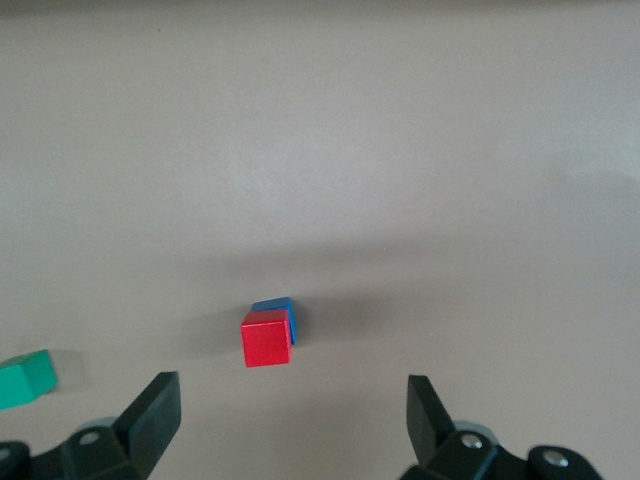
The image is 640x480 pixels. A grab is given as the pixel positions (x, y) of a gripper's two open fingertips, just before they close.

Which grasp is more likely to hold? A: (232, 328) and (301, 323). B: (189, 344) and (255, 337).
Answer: A

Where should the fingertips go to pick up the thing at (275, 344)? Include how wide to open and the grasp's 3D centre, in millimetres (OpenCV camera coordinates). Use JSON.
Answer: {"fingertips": [[237, 337], [298, 330]], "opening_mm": 70, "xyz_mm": [-63, 106, 444]}

